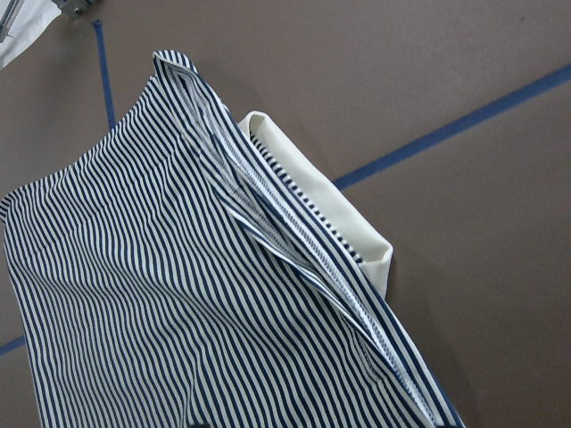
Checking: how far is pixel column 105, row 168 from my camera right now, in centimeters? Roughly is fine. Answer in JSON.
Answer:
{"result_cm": 42}
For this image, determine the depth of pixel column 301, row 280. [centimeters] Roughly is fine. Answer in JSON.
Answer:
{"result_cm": 29}
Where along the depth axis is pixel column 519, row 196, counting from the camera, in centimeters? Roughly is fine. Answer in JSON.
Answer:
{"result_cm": 25}
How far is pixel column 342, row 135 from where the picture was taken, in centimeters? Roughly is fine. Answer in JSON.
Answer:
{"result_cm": 32}
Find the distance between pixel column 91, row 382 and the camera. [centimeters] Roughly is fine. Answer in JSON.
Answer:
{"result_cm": 36}
